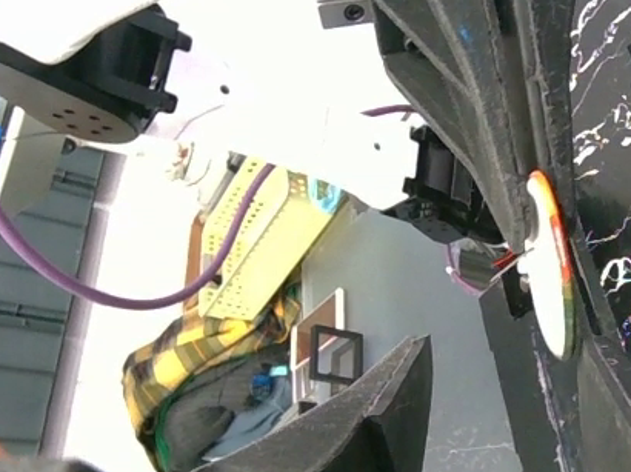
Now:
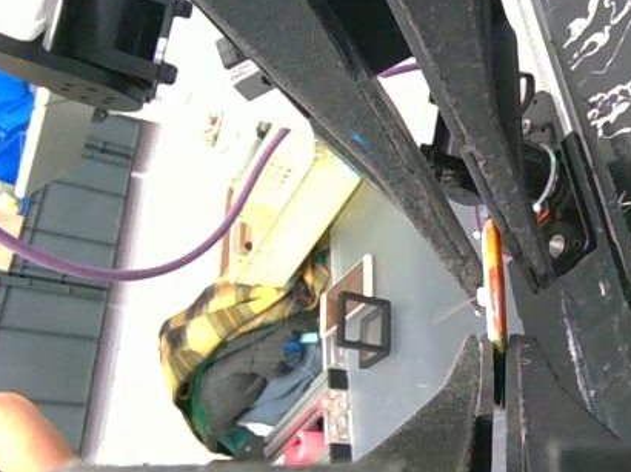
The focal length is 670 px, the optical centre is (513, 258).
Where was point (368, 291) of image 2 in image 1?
[340, 324]
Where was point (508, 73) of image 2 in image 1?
moved
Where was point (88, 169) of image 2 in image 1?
[52, 200]
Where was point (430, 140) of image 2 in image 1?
[412, 174]
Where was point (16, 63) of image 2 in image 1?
moved
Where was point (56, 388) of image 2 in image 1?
[9, 424]
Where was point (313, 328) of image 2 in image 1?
[283, 361]
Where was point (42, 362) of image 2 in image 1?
out of view
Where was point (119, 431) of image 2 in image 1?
hidden
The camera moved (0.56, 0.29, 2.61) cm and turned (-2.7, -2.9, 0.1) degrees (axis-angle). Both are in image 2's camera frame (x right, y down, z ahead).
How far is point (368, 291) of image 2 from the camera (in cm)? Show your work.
Same point in image 1: (340, 324)
Lens distortion: small
Without the rotation = (340, 324) rotated by (2.7, 2.9, -0.1) degrees = (376, 292)
Disparity in x = 376 - 368 = 8 px, too small to triangulate
Estimated depth: about 92.2 cm
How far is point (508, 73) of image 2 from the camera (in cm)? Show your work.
Same point in image 1: it moved, so can't triangulate
Estimated depth: about 16.4 cm
